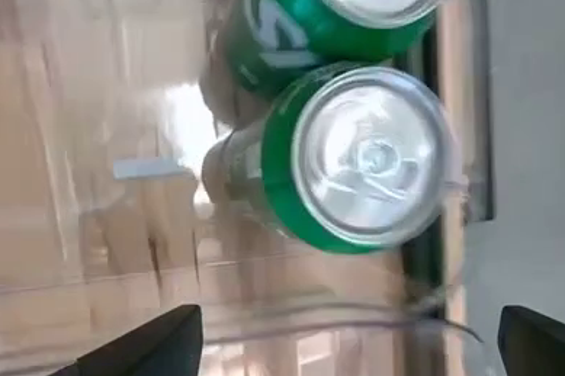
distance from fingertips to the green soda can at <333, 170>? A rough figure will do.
5 centimetres.

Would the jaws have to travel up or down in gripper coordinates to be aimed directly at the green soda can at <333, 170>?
Up.

